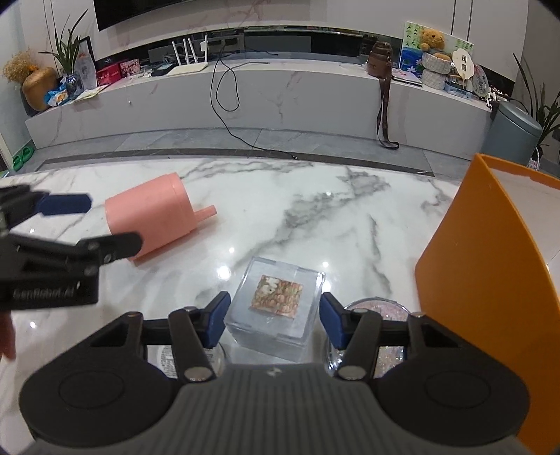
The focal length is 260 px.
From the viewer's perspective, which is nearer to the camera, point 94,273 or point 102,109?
point 94,273

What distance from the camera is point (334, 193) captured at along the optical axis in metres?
0.269

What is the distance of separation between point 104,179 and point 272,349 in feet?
1.097

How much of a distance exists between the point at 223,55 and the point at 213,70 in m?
0.218

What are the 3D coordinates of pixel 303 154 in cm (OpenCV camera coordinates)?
(11.5, -33.4, 105.4)

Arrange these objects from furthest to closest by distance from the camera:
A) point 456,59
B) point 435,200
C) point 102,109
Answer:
1. point 102,109
2. point 456,59
3. point 435,200

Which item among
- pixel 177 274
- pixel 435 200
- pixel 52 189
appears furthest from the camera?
pixel 52 189

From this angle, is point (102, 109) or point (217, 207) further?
point (102, 109)

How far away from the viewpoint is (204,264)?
21.5 cm

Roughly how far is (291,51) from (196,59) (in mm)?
499

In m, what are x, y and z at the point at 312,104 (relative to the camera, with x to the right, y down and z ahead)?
(0.160, -0.582, 1.059)

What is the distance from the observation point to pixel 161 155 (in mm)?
1112

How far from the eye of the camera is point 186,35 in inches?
41.77

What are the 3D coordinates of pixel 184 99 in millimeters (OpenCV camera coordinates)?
(-455, -670, 1119)

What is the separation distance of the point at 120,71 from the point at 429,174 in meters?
1.861

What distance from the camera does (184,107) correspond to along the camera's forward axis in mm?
1153

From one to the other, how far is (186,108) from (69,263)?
1290 mm

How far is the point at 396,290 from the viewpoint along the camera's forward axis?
0.631ft

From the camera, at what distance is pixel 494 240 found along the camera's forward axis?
99 mm

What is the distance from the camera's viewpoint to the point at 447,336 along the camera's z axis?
68 mm

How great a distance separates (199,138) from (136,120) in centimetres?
45.5

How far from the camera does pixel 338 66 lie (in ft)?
3.375
